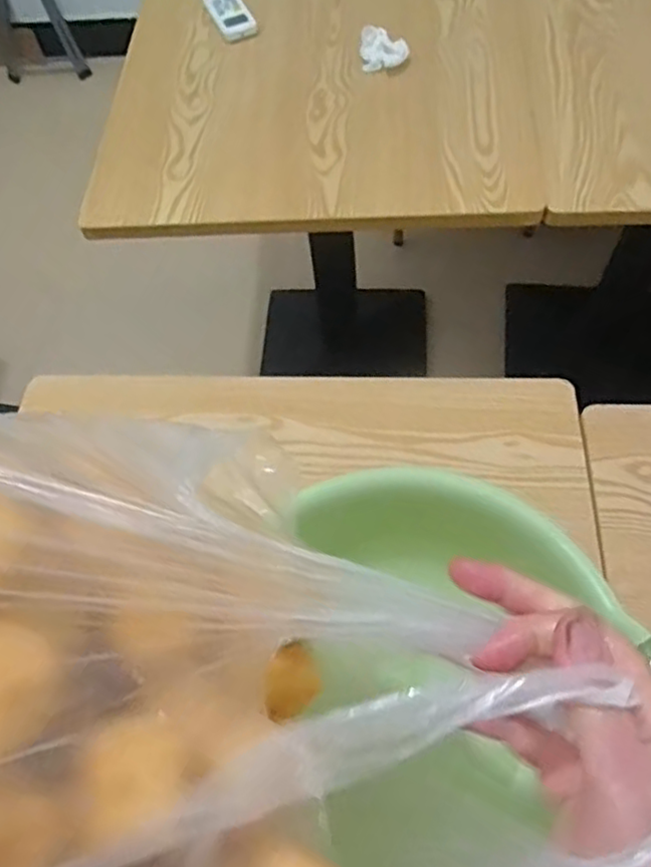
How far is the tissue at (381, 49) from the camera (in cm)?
97.7
